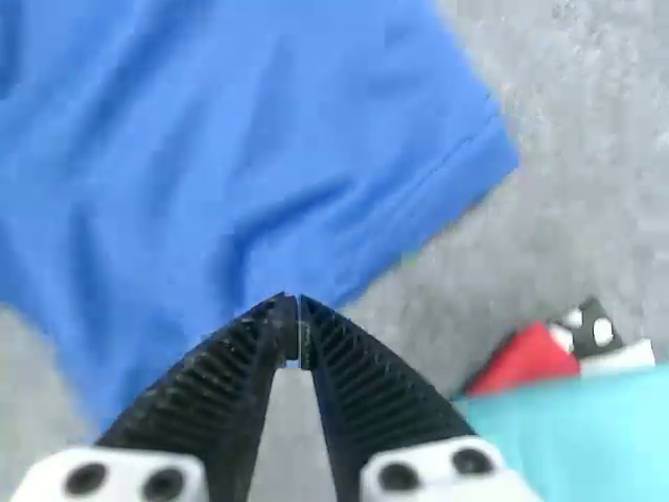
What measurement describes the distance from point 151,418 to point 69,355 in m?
0.144

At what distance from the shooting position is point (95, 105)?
18.7 centimetres

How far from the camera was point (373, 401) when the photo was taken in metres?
0.094

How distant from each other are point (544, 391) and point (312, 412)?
4.11 inches

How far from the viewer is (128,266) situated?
202mm

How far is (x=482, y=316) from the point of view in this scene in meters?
0.234

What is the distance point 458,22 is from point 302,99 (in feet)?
0.245

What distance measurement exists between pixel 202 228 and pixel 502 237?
5.49 inches

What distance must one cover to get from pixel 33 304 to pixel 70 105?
0.275ft

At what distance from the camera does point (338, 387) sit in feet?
0.322

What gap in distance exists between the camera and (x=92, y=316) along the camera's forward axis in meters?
0.204

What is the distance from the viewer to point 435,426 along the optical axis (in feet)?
0.286

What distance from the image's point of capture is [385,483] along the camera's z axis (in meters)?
0.074

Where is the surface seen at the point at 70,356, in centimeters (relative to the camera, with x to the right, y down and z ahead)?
(-11.1, 4.8, 20.6)

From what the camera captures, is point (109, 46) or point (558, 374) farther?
point (558, 374)

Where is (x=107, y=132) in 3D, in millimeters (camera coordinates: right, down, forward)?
(-88, -45, 190)

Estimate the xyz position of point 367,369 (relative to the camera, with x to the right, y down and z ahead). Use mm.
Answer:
(8, 27, 102)

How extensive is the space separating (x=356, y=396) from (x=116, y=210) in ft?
0.475

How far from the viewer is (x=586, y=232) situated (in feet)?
0.771
